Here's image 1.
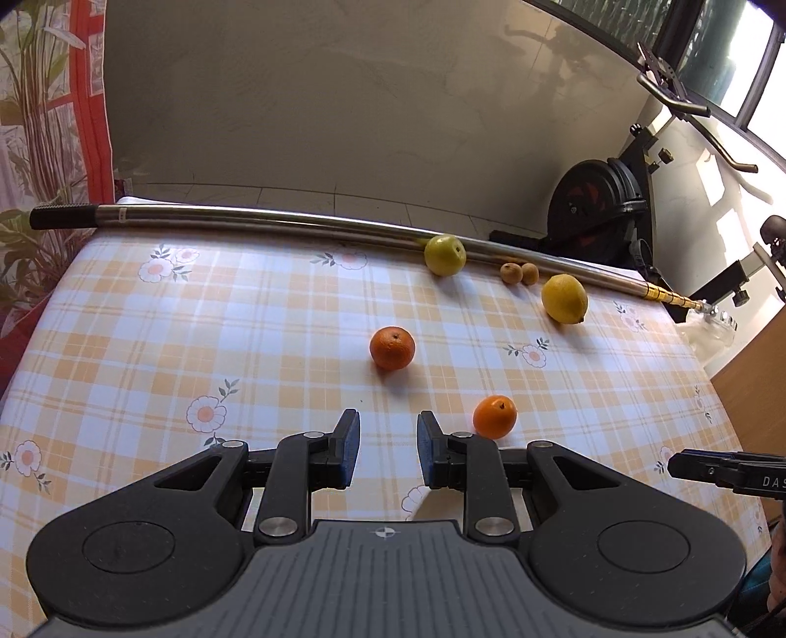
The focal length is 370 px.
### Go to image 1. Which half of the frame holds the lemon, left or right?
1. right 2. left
1.

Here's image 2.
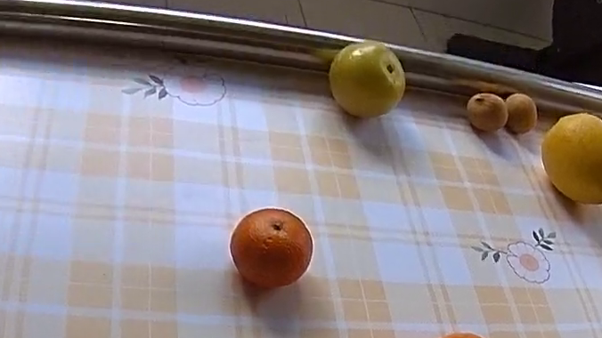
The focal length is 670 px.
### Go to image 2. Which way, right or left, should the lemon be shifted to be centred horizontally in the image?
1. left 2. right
1.

